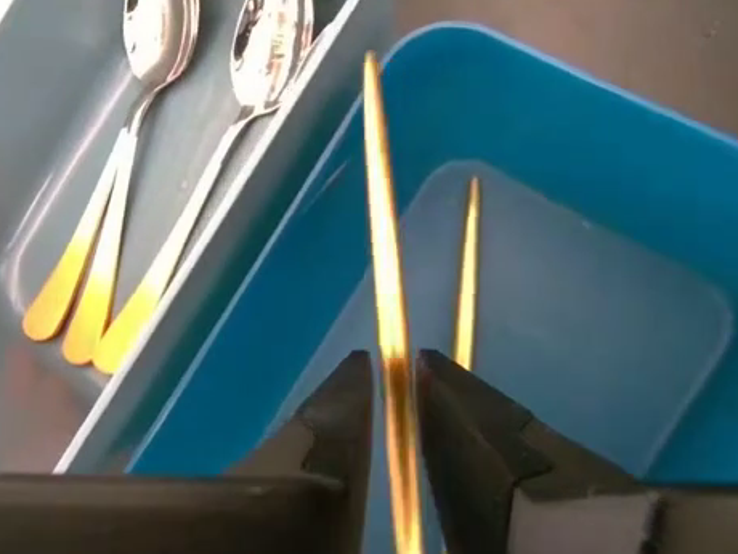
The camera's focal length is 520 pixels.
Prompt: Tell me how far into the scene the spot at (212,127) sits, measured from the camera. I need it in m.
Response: approx. 0.208 m

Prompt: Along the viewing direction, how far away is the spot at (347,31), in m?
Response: approx. 0.115 m

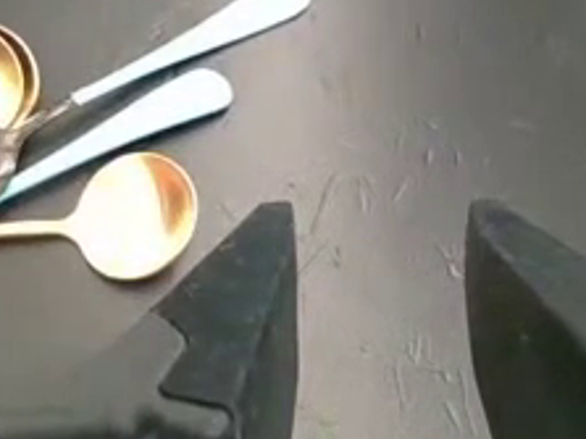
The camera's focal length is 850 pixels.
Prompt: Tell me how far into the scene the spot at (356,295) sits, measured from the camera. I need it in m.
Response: approx. 0.280 m

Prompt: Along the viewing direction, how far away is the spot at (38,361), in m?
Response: approx. 0.257 m

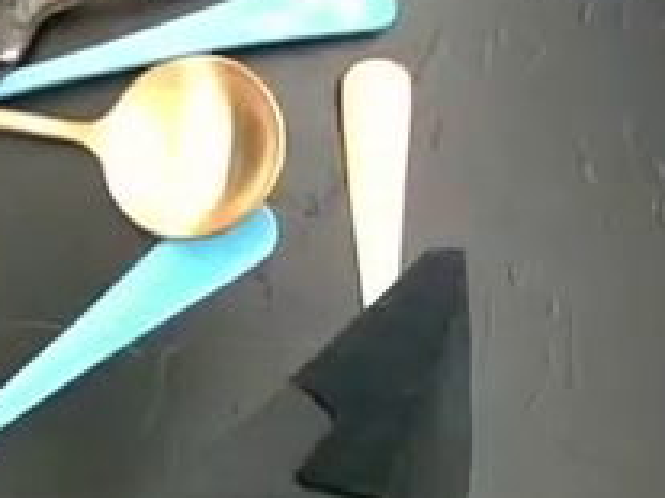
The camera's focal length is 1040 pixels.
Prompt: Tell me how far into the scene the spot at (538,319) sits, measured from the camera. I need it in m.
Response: approx. 0.254 m

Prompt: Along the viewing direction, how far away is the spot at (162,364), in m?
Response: approx. 0.238 m

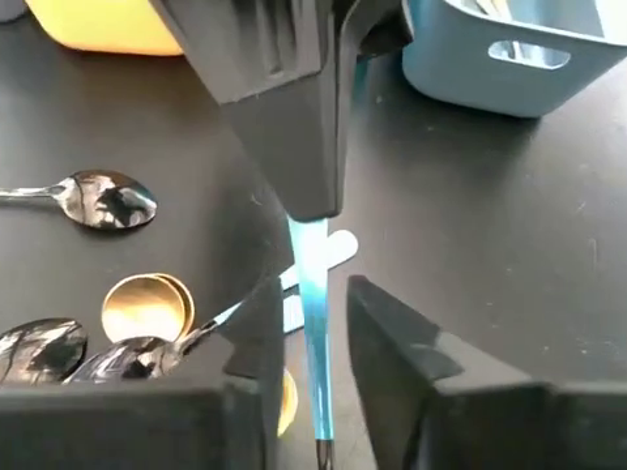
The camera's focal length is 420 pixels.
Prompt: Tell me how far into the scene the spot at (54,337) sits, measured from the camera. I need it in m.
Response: approx. 0.199 m

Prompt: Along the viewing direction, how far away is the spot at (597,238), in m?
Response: approx. 0.292 m

